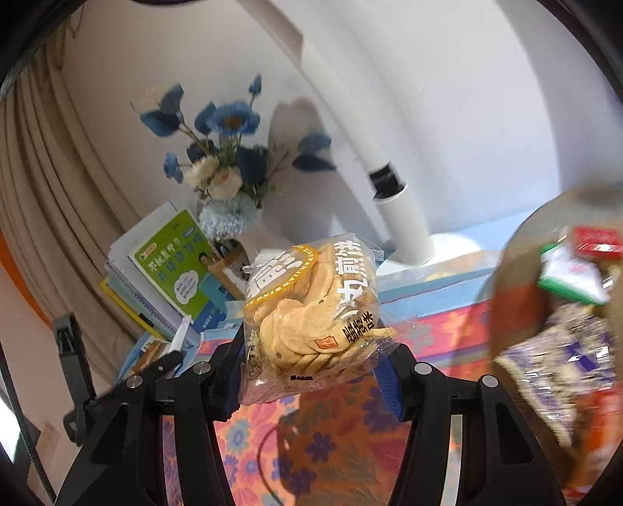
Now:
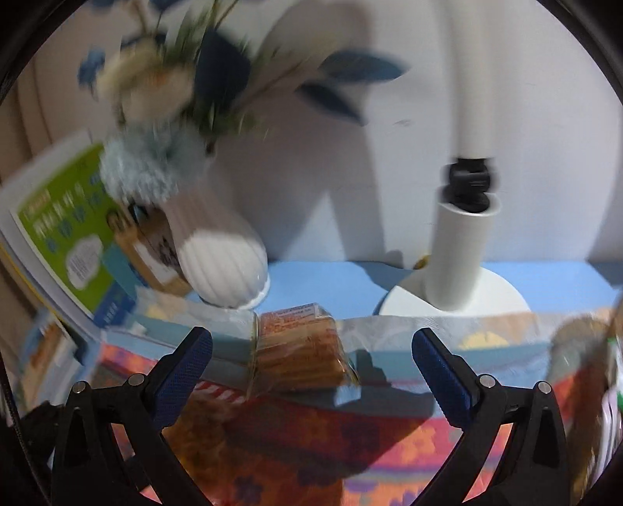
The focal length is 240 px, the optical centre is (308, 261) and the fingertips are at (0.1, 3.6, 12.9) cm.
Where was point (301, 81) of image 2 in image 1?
[292, 158]
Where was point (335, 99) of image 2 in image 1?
[315, 160]
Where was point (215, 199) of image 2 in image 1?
[268, 231]
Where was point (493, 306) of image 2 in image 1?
[449, 254]
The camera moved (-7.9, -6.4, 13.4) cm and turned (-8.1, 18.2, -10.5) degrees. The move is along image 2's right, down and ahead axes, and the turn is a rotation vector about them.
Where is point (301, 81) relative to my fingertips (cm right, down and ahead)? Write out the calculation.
Match in image 1: (292, 158)
Lens distortion: significant, but it mostly cancels in the depth
Corrected for the turn = (292, 158) rotated by (8.1, -18.2, 10.5) degrees = (233, 97)
Shift in x = 233 - 301 = -68 px
Pixels from centre = 233 - 308 = -75 px
Depth = (focal length × move right - pixels from centre × move ahead) / shift = (240 × (-7.9) - (-75) × 13.4) / (-68) = (-1896 - (-1005)) / (-68) = -891 / (-68) = 13.1 cm
Right of the camera ≈ -0.5 cm
Down from the camera ≈ -12.4 cm
Offset = (right, down, depth) - fingertips = (-0.5, -12.4, 13.1) - (0.1, 3.6, 12.9) = (-0.6, -16.0, 0.2) cm
Would the fingertips close on that exact spot? no
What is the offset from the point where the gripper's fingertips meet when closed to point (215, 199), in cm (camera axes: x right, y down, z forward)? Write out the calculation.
Match in image 1: (268, 231)
Lens distortion: too large to triangulate
Depth by eye ≈ 18.5 cm
Right of the camera ≈ -7.7 cm
Down from the camera ≈ -5.2 cm
Offset = (right, down, depth) - fingertips = (-7.7, -5.2, 18.5) - (0.1, 3.6, 12.9) = (-7.8, -8.8, 5.6) cm
Would the fingertips close on that exact spot? no
